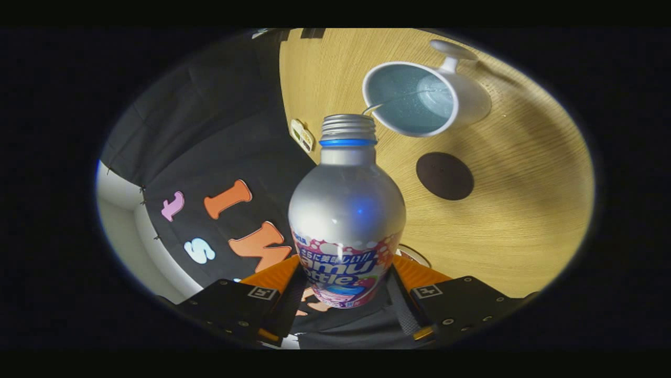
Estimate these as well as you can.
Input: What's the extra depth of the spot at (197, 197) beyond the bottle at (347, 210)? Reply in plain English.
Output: Depth difference is 45.8 cm.
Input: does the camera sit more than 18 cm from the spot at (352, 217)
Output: No.
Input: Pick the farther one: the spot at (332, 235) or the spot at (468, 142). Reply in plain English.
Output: It's the spot at (468, 142).
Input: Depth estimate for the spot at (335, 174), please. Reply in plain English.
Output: 8.2 cm.
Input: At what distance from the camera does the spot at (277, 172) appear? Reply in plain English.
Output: 64.7 cm from the camera.
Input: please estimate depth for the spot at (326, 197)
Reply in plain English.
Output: Looks like 7.7 cm.
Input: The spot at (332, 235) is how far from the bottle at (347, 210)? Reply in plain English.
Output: About 1.5 cm apart.
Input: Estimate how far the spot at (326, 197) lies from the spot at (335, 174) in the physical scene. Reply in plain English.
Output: 1.4 cm
